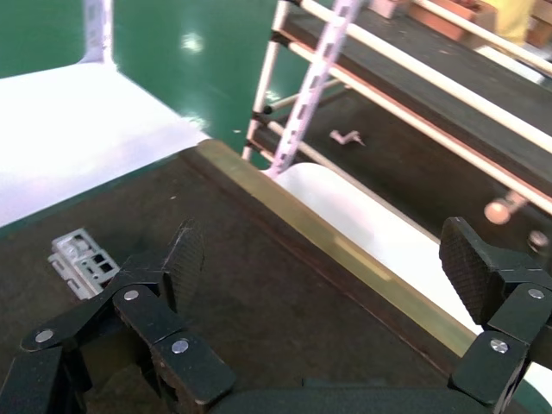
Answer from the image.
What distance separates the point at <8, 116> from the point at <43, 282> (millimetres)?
approx. 385 millimetres
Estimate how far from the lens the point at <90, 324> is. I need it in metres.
approx. 0.099 metres
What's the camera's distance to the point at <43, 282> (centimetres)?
approx. 32.2 centimetres
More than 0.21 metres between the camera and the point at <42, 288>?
yep
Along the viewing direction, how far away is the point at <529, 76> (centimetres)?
approx. 134.9 centimetres
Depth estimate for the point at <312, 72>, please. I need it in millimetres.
approx. 530 millimetres
